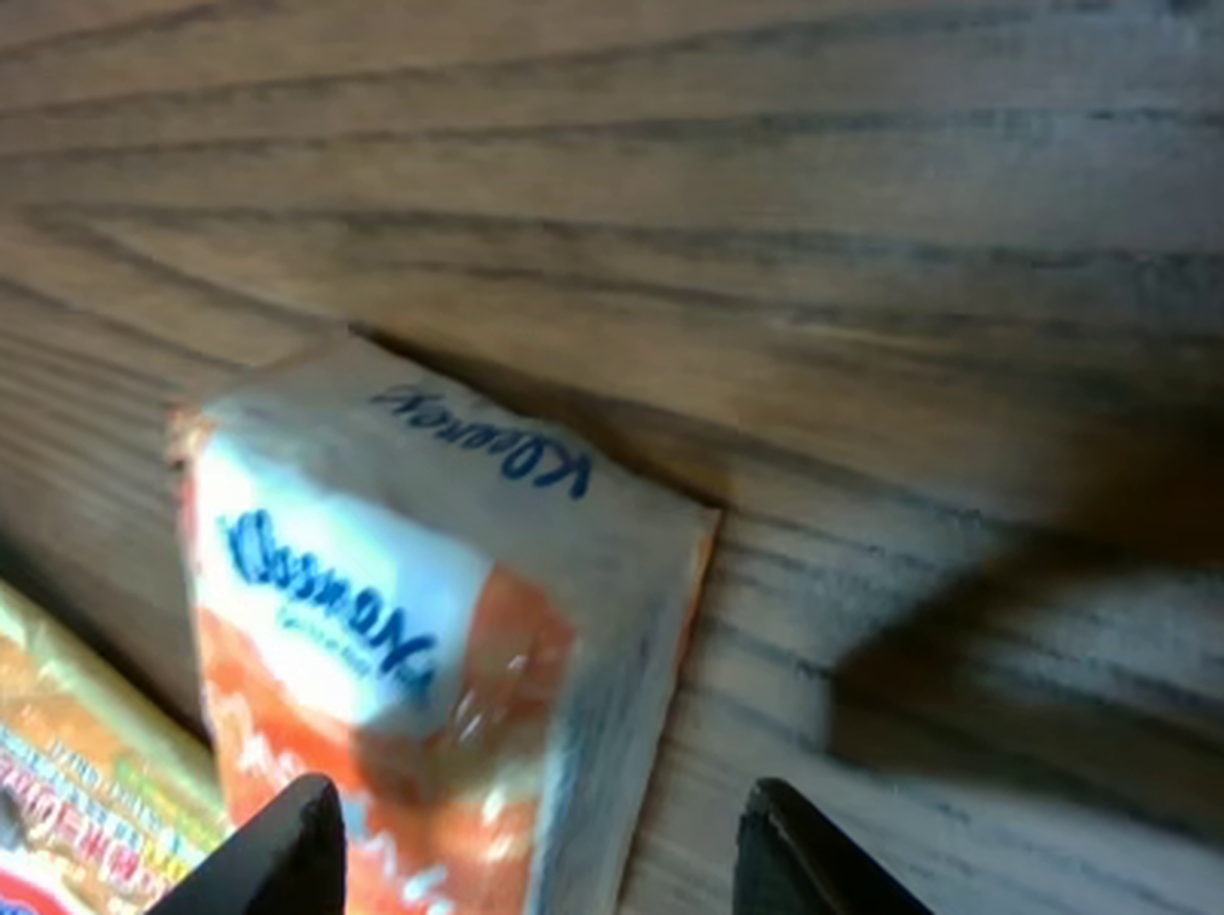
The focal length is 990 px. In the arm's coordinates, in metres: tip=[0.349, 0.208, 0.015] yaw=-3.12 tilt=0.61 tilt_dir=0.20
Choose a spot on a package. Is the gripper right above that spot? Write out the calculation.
Package: pixel (444, 568)
Going straight down, the gripper lands at: (532, 832)
Offset right in the picture ≈ -0.011 m
Offset up in the picture ≈ 0.026 m
Picture right, in the arm's axes = (cos(yaw), sin(yaw)) = (cos(-3.12), sin(-3.12)) = (-1.000, -0.022)
Picture up, in the arm's axes = (-sin(yaw), cos(yaw)) = (0.022, -1.000)
Move = offset right × picture right + offset up × picture up = -0.011 × (-1.000, -0.022) + 0.026 × (0.022, -1.000) = (0.012, -0.026) m
Goal = tip + move = (0.349, 0.208) + (0.012, -0.026) = (0.361, 0.182) m
Distance to move = √(0.012² + (-0.026)²) = 0.029 m
Lined up (within 0.02 m)? 0.029 ≥ 0.02, so no
